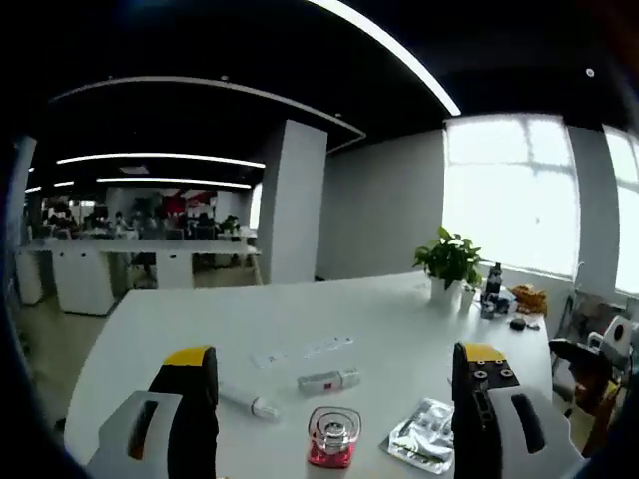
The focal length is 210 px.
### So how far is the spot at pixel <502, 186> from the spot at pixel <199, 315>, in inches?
103.5 in.

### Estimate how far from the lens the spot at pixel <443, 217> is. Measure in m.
2.195 m.

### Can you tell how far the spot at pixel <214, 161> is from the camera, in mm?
3482 mm.

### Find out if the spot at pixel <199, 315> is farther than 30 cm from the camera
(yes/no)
Yes.

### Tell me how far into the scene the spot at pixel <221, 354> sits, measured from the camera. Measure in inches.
18.0 in.

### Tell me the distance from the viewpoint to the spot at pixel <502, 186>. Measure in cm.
157.0 cm.

